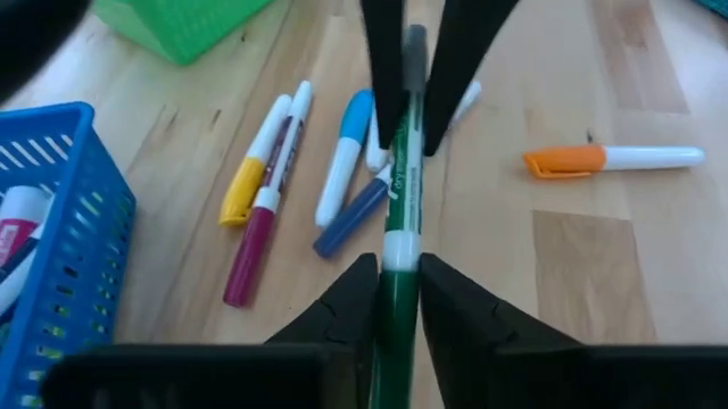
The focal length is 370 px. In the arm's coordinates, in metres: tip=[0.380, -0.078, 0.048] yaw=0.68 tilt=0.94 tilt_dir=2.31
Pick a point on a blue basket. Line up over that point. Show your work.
Blue basket: pixel (54, 155)
Spot straight below the gripper: (400, 272)
Gap right in the picture ≈ -0.153 m
Gap up in the picture ≈ 0.067 m
Picture right, in the arm's axes = (cos(yaw), sin(yaw)) = (cos(0.68), sin(0.68)) = (0.778, 0.629)
Picture up, in the arm's axes = (-sin(yaw), cos(yaw)) = (-0.629, 0.778)
Move = gap right * picture right + gap up * picture up = -0.153 * (0.778, 0.629) + 0.067 * (-0.629, 0.778) = (-0.161, -0.044) m
Target = tip + move = (0.380, -0.078) + (-0.161, -0.044) = (0.219, -0.122) m
Distance to move = sqrt((-0.161)^2 + (-0.044)^2) = 0.167 m
Lined up before the move (within 0.02 m)? 0.167 >= 0.02, so no
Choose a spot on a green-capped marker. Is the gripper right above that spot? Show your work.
Green-capped marker: pixel (398, 284)
Spot straight below the gripper: (400, 272)
Gap right in the picture ≈ -0.001 m
Gap up in the picture ≈ -0.007 m
Picture right, in the arm's axes = (cos(yaw), sin(yaw)) = (cos(0.68), sin(0.68)) = (0.778, 0.629)
Picture up, in the arm's axes = (-sin(yaw), cos(yaw)) = (-0.629, 0.778)
Move = gap right * picture right + gap up * picture up = -0.001 * (0.778, 0.629) + (-0.007) * (-0.629, 0.778) = (0.004, -0.006) m
Target = tip + move = (0.380, -0.078) + (0.004, -0.006) = (0.384, -0.084) m
Distance to move = sqrt(0.004^2 + (-0.006)^2) = 0.007 m
Lined up (within 0.02 m)? 0.007 < 0.02, so yes
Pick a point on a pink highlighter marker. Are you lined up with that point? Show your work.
Pink highlighter marker: pixel (246, 266)
Spot straight below the gripper: (400, 272)
Gap right in the picture ≈ -0.067 m
Gap up in the picture ≈ 0.025 m
Picture right, in the arm's axes = (cos(yaw), sin(yaw)) = (cos(0.68), sin(0.68)) = (0.778, 0.629)
Picture up, in the arm's axes = (-sin(yaw), cos(yaw)) = (-0.629, 0.778)
Move = gap right * picture right + gap up * picture up = -0.067 * (0.778, 0.629) + 0.025 * (-0.629, 0.778) = (-0.068, -0.023) m
Target = tip + move = (0.380, -0.078) + (-0.068, -0.023) = (0.312, -0.101) m
Distance to move = sqrt((-0.068)^2 + (-0.023)^2) = 0.072 m
Lined up (within 0.02 m)? 0.072 >= 0.02, so no
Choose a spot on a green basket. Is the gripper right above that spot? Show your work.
Green basket: pixel (178, 27)
Spot straight below the gripper: (400, 272)
Gap right in the picture ≈ -0.128 m
Gap up in the picture ≈ 0.173 m
Picture right, in the arm's axes = (cos(yaw), sin(yaw)) = (cos(0.68), sin(0.68)) = (0.778, 0.629)
Picture up, in the arm's axes = (-sin(yaw), cos(yaw)) = (-0.629, 0.778)
Move = gap right * picture right + gap up * picture up = -0.128 * (0.778, 0.629) + 0.173 * (-0.629, 0.778) = (-0.208, 0.054) m
Target = tip + move = (0.380, -0.078) + (-0.208, 0.054) = (0.172, -0.024) m
Distance to move = sqrt((-0.208)^2 + 0.054^2) = 0.215 m
Lined up (within 0.02 m)? 0.215 >= 0.02, so no
